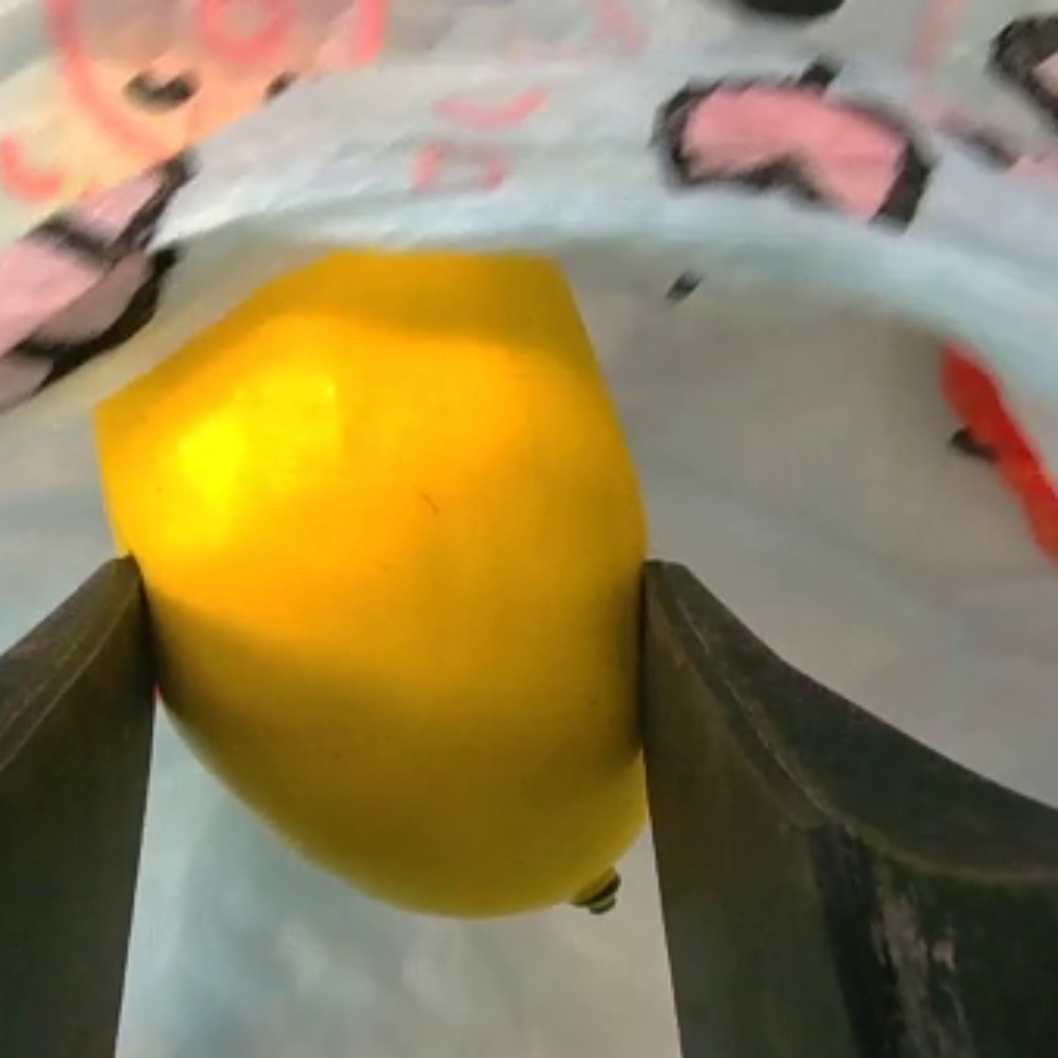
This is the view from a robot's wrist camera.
[request] How wide does the yellow fruit measure? Give it in inches. Return JSON.
[reply] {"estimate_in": 2.2}
